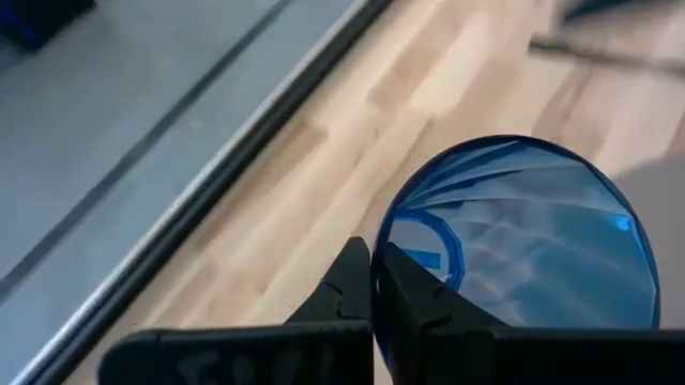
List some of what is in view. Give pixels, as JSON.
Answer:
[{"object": "clear blue faceted cup", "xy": [514, 235]}]

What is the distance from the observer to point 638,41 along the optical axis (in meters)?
0.359

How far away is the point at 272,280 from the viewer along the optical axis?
1.039ft

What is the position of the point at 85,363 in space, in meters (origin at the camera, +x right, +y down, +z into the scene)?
(-0.235, 0.152, 0.310)

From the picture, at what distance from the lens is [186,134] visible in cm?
160.6

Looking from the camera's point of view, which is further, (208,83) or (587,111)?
(208,83)

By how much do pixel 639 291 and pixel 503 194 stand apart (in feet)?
0.175

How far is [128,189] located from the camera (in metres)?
1.533

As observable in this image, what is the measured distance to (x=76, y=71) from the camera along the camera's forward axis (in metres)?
1.901

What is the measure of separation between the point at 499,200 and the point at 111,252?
166.1 centimetres

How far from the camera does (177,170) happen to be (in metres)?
1.533

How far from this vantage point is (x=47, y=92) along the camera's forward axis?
186.6 centimetres

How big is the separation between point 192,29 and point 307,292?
203.0cm

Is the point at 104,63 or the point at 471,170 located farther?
the point at 104,63

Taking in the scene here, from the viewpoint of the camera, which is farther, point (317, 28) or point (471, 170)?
point (317, 28)

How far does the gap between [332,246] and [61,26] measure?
8.720 ft

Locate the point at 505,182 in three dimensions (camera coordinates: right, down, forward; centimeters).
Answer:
(5.9, -0.5, 12.7)

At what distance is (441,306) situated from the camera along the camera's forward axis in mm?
65
